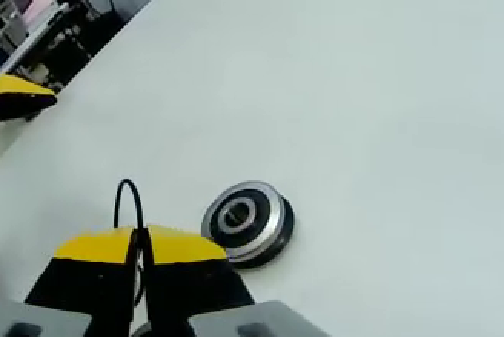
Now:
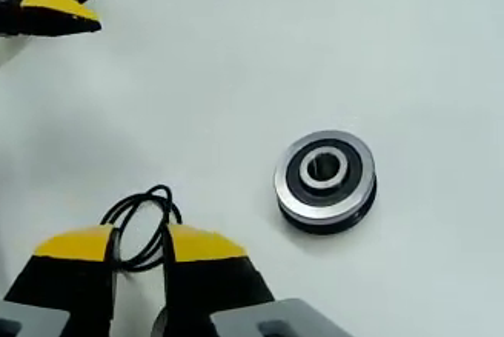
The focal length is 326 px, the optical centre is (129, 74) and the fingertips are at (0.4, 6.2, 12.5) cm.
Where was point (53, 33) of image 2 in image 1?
[21, 115]
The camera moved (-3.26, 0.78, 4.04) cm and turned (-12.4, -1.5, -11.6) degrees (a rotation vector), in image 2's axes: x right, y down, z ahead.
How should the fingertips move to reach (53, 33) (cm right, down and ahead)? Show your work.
Same point in image 1: (21, 115)
Lens distortion: too large to triangulate
Estimated depth ≈ 19.1 cm
Right of the camera ≈ -4.6 cm
Down from the camera ≈ -2.5 cm
From the fingertips = (right, down, depth) − fingertips = (-4.6, -2.5, 19.1) − (0.4, 6.2, 12.5) = (-5.0, -8.7, 6.6) cm
Between the fingers? no
